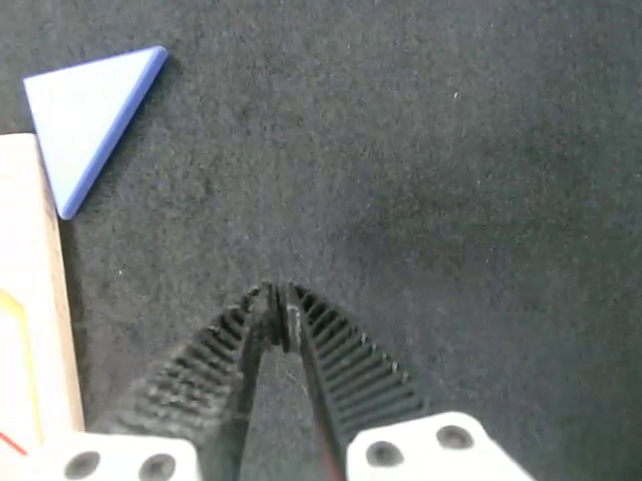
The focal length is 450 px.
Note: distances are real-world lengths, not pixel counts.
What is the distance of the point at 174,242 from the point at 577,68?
15.3 centimetres

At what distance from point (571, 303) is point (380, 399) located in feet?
0.35

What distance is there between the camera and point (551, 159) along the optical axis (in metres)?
0.16

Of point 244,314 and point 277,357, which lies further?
point 277,357

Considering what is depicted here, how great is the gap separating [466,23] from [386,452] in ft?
0.47

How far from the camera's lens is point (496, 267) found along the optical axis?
16.1cm

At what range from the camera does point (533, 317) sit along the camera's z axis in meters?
0.16

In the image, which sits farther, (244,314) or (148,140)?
(148,140)

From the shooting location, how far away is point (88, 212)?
0.535 ft

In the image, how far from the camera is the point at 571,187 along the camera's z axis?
0.16 meters

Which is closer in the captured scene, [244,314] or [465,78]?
[244,314]

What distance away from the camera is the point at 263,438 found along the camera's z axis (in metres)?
0.17

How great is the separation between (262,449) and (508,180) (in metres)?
0.13

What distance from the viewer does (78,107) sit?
0.15 m

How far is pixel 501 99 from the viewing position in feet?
0.52

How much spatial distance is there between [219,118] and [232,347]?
3.50 inches

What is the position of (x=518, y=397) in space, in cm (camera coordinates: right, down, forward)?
(7.2, 5.8, 16.2)

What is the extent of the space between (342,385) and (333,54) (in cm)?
11.5

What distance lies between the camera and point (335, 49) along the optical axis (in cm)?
16.0

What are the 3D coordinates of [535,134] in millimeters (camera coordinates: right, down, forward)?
(76, -34, 159)

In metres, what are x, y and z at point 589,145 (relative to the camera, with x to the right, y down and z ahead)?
(0.095, -0.031, 0.159)
